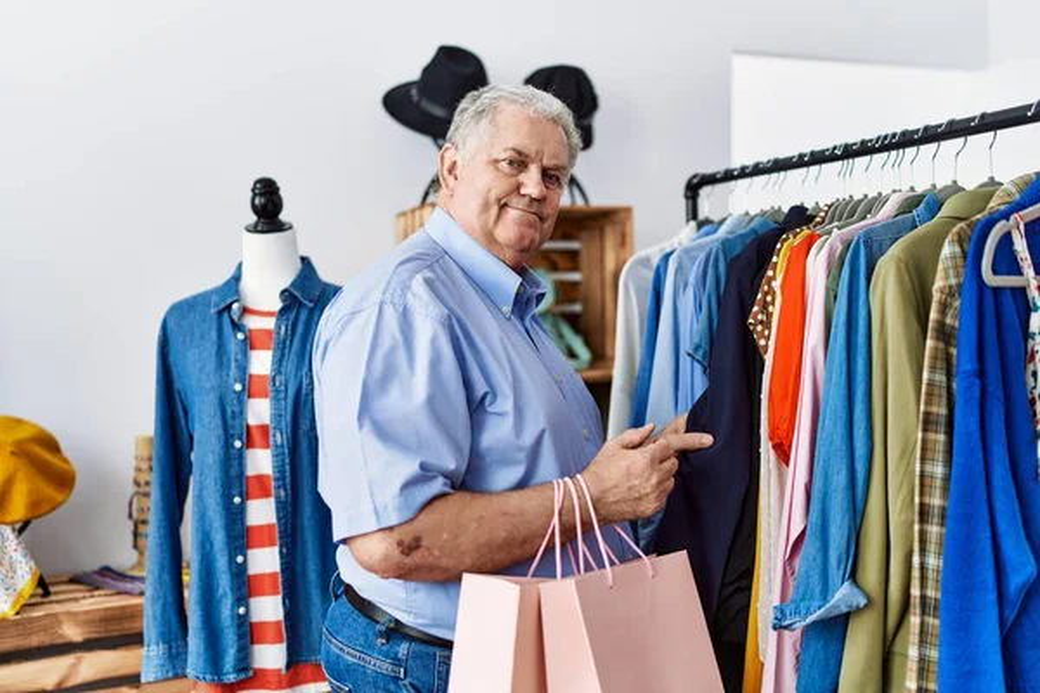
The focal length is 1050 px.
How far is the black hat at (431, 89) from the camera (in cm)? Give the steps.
Endpoints: (468, 49), (405, 127)
Real span ≈ 27.8 cm
Apparent span = √((468 − 405)² + (127 − 49)²) = 100 px
Distance from the camera = focal length × real span / apparent span = 1050 × 27.8 / 100 = 291.9 cm
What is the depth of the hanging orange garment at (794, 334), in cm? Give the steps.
Endpoints: (807, 231), (778, 459)
Real span ≈ 36.4 cm
Apparent span = √((807 − 778)² + (459 − 231)²) = 230 px
Distance from the camera = focal length × real span / apparent span = 1050 × 36.4 / 230 = 166.2 cm
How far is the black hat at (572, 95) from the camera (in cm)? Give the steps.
Endpoints: (529, 74), (592, 145)
Real span ≈ 27.9 cm
Apparent span = √((592 − 529)² + (145 − 74)²) = 95 px
Distance from the camera = focal length × real span / apparent span = 1050 × 27.9 / 95 = 308.4 cm
